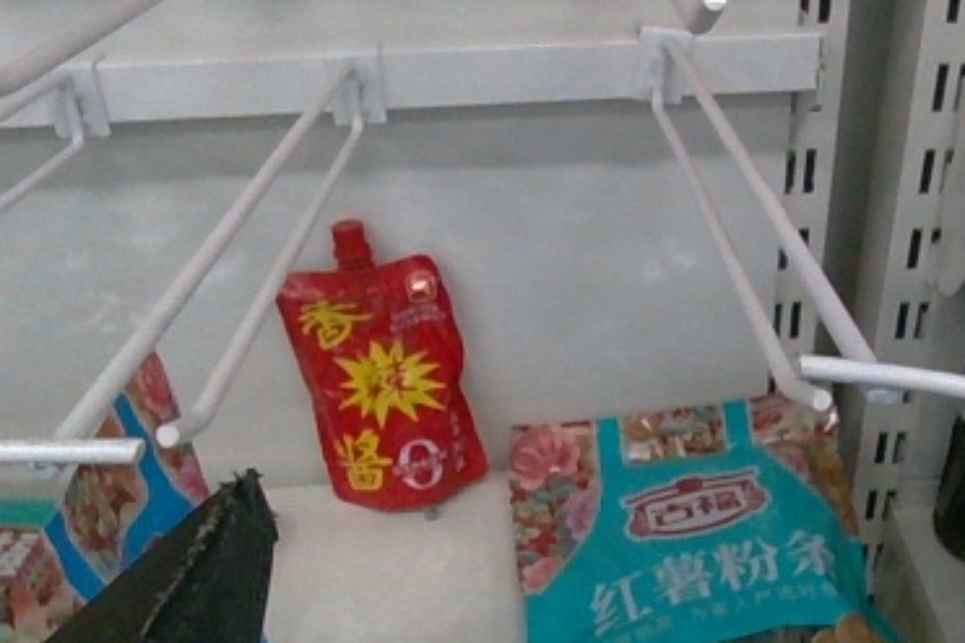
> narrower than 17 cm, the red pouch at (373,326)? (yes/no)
Yes
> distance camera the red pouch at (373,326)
It's about 22.7 in away.
